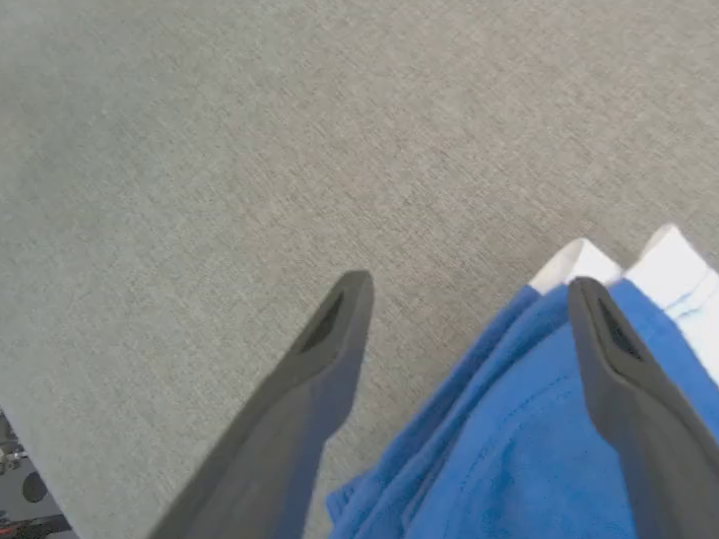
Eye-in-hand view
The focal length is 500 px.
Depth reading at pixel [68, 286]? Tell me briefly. Maybe 255 mm.
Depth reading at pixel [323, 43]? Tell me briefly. Maybe 233 mm.
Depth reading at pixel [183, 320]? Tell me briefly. Maybe 230 mm.
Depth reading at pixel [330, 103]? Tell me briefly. Maybe 225 mm.
